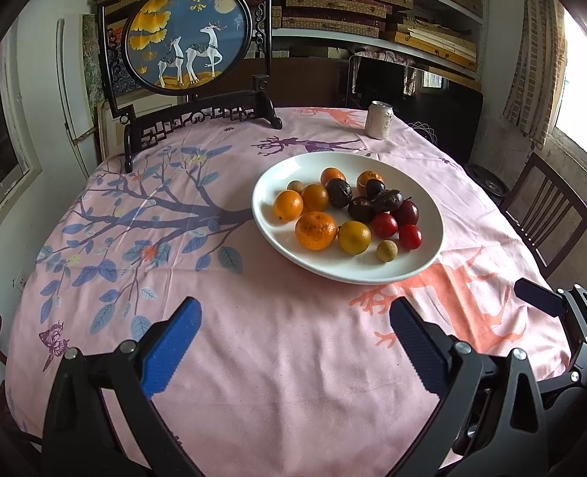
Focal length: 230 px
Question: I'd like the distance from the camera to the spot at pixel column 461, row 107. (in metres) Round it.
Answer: approx. 1.00m

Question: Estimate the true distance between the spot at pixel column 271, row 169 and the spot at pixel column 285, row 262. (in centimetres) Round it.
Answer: approx. 15cm

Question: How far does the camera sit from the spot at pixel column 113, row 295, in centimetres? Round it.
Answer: approx. 21cm

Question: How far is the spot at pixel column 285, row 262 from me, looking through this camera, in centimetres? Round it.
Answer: approx. 26cm

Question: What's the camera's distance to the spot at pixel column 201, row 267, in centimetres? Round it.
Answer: approx. 25cm

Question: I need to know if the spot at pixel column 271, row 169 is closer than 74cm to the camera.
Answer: yes

